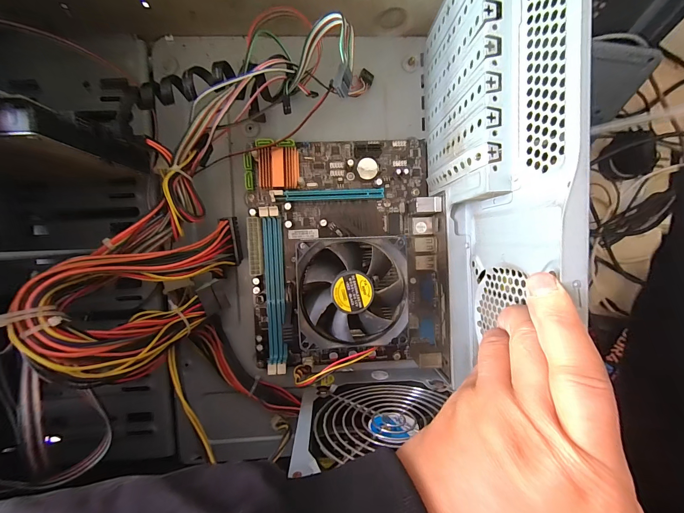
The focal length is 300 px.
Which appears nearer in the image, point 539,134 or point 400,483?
point 400,483

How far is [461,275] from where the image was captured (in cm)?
24.6

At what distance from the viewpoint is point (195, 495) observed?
109 mm

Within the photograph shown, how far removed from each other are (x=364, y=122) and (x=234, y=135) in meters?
0.123

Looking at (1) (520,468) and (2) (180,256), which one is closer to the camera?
(1) (520,468)

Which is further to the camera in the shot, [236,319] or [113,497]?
[236,319]

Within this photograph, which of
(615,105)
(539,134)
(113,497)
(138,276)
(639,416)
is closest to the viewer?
(113,497)

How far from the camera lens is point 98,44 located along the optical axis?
0.258 meters

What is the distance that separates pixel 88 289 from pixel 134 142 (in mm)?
109

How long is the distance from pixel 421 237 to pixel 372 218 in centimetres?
4.9

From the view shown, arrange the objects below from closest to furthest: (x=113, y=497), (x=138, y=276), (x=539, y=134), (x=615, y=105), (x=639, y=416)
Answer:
(x=113, y=497), (x=539, y=134), (x=138, y=276), (x=639, y=416), (x=615, y=105)

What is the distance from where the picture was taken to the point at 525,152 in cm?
16.8

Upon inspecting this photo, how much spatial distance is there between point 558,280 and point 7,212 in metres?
0.423

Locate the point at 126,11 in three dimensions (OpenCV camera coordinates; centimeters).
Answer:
(-17.1, -19.4, 23.8)

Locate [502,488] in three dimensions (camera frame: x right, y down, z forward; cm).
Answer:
(5.9, 8.5, 11.1)

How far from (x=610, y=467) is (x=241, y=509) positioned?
12.7 centimetres

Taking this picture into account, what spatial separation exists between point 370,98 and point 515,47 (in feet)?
0.460

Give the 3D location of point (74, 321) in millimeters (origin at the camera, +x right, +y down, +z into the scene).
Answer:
(-249, 60, 281)

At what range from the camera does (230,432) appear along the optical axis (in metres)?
0.306

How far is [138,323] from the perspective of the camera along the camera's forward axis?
8.18 inches

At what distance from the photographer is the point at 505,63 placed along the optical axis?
17.4cm

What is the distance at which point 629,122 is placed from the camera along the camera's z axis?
0.464 meters

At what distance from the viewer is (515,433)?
11.7 centimetres
